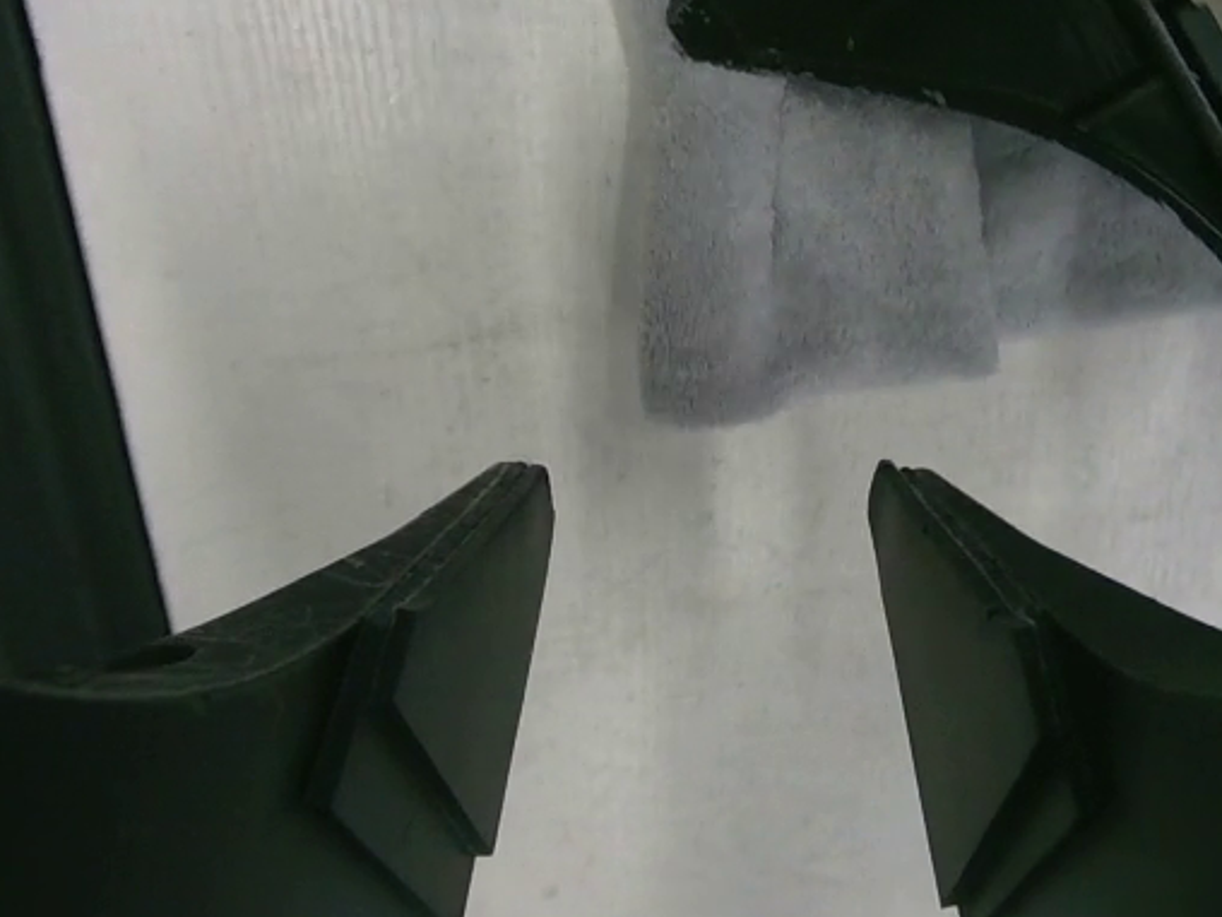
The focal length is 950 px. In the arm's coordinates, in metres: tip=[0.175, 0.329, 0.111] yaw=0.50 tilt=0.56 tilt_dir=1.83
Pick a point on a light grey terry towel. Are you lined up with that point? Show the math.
Light grey terry towel: at (847, 237)
Spot straight below the gripper: (654, 343)
Offset right in the image ≈ 0.047 m
Offset up in the image ≈ 0.020 m
Image right, in the arm's axes = (cos(yaw), sin(yaw)) = (cos(0.50), sin(0.50)) = (0.878, 0.479)
Image up, in the arm's axes = (-sin(yaw), cos(yaw)) = (-0.479, 0.878)
Move = offset right × image right + offset up × image up = 0.047 × (0.878, 0.479) + 0.020 × (-0.479, 0.878) = (0.032, 0.040) m
Goal = tip + move = (0.175, 0.329) + (0.032, 0.040) = (0.207, 0.369) m
Distance to move = √(0.032² + 0.040²) = 0.051 m
Lined up (within 0.02 m)? 0.051 ≥ 0.02, so no
